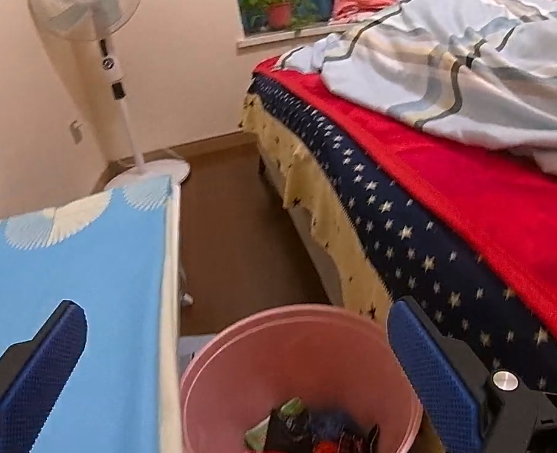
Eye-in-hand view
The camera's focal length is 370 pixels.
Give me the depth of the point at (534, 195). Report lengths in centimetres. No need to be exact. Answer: 26 centimetres
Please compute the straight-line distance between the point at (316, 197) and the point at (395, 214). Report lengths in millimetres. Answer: 260 millimetres
